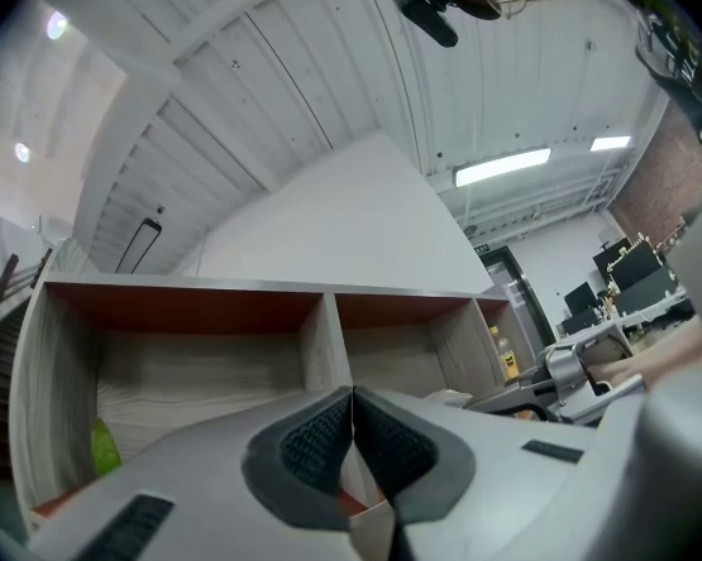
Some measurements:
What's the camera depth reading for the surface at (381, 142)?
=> 4.1 feet
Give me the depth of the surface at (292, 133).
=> 4.2 feet
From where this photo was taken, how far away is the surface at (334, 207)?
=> 3.5 feet
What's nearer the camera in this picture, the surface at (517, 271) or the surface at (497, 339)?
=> The surface at (497, 339)
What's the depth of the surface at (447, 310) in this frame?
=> 1.2 feet
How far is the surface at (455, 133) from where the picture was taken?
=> 4.7 feet
